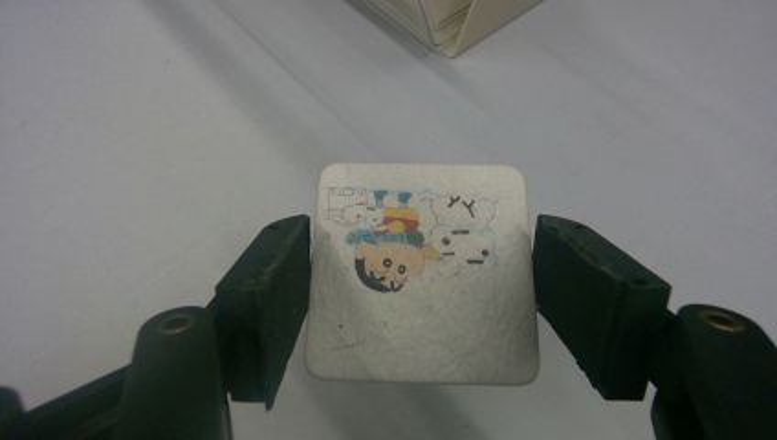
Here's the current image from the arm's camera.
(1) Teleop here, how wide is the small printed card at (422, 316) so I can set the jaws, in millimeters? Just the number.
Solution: 48
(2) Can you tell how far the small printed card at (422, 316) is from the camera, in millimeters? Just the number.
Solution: 85
